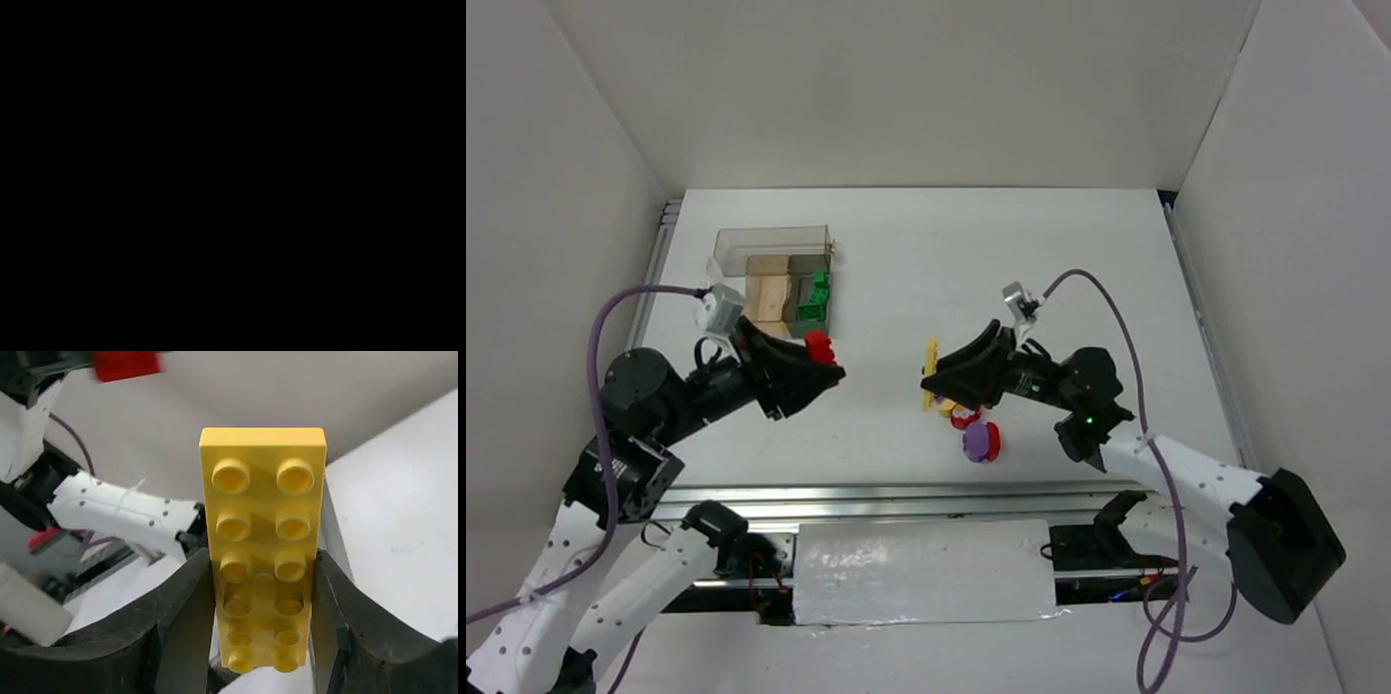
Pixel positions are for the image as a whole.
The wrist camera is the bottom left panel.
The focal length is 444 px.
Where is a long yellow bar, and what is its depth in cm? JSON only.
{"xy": [261, 563], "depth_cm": 12.9}
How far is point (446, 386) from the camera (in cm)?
74.1
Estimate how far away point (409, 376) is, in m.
0.730
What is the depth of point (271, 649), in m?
0.150
